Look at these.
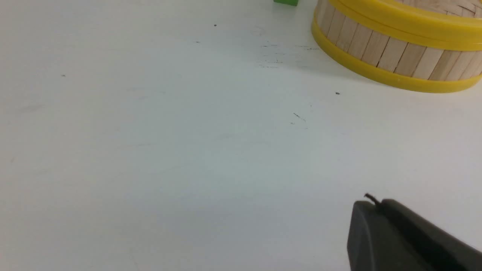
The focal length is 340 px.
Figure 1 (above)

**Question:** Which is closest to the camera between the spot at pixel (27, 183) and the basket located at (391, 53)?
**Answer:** The spot at pixel (27, 183)

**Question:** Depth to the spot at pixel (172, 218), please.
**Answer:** 0.227 m

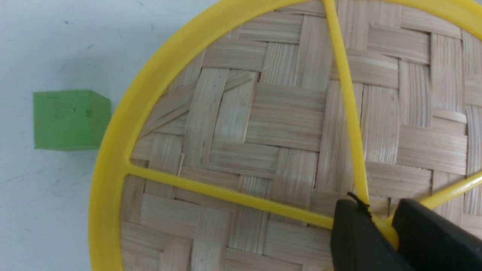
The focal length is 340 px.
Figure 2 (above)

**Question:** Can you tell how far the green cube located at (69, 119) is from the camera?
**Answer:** 0.214 m

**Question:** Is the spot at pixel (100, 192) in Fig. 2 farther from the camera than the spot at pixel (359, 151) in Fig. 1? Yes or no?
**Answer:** No

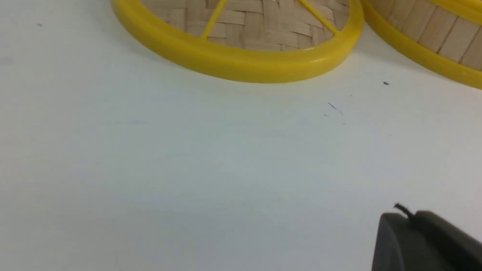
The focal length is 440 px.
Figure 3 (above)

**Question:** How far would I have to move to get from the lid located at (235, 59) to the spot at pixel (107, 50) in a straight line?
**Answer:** 0.093 m

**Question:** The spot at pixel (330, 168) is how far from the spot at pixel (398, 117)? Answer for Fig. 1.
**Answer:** 0.107 m

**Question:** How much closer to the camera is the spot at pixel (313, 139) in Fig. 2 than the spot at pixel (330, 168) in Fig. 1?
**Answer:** 0.140 m

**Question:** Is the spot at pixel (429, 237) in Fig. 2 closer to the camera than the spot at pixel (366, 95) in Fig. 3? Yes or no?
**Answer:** Yes

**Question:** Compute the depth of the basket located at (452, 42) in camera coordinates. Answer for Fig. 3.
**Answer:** 0.355 m

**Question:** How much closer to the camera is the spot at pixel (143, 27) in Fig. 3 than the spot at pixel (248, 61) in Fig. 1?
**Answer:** 0.058 m

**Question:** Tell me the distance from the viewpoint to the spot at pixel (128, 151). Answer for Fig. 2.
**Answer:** 0.147 m

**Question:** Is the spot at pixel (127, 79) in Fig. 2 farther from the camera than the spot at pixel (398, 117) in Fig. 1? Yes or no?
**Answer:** No

